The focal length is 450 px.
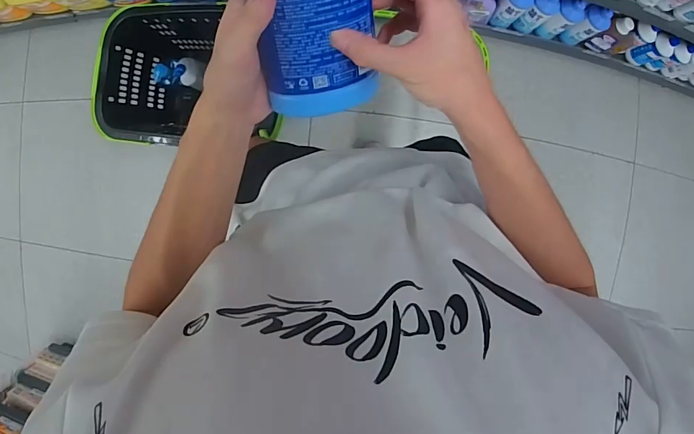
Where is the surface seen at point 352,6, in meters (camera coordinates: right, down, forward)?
(0.008, -0.143, 0.282)

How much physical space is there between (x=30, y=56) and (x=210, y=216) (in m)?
1.731

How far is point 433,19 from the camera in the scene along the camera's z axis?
27.8 centimetres

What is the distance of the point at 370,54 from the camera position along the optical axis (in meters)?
0.289

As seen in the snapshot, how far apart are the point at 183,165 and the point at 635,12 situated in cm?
127.1

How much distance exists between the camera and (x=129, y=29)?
1089 millimetres

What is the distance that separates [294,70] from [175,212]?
15.5 centimetres

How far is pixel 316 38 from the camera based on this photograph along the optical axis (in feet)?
0.950

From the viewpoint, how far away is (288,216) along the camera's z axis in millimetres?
430

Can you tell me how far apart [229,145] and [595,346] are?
297mm

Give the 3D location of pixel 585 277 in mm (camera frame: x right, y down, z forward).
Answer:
(238, 54, 395)

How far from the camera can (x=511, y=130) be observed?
0.331 meters

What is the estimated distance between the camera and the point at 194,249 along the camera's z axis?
379 mm

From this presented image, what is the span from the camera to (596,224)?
160.1 cm

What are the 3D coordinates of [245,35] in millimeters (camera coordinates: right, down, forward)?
(-61, -117, 266)

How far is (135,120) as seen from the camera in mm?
1162
